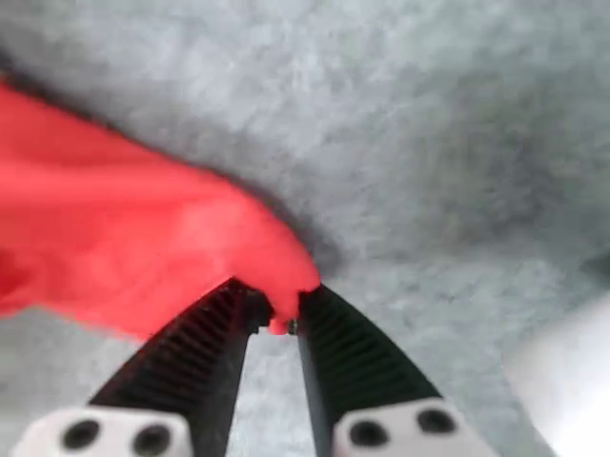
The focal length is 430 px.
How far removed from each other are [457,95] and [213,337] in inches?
3.01

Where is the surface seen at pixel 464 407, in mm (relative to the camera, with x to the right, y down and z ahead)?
(64, 72, 169)

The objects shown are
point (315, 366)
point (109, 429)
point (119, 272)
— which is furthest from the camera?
point (119, 272)

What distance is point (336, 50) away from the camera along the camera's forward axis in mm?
86

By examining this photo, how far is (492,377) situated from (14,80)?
168 millimetres

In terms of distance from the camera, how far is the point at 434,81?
89 millimetres

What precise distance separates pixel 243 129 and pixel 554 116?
6.7cm

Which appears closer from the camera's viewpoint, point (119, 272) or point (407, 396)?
point (407, 396)

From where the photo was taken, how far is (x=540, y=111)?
0.092 meters

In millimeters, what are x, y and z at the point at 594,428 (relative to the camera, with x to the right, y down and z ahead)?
(57, 40, 84)

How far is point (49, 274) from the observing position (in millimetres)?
117

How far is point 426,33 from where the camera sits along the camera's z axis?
3.26 inches

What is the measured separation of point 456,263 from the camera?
0.394 ft

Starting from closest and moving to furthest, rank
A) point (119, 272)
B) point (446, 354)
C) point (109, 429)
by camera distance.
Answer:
point (109, 429)
point (119, 272)
point (446, 354)

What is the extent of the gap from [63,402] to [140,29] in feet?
0.545

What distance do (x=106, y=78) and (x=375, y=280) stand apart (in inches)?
3.38

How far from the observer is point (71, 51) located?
88 mm

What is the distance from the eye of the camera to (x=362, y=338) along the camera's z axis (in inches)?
4.02

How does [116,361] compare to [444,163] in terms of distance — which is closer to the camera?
[444,163]

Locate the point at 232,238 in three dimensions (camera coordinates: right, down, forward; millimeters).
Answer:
(-17, 4, 111)

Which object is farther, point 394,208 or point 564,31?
point 394,208

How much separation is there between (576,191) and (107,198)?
0.111m

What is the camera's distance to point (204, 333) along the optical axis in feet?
0.336
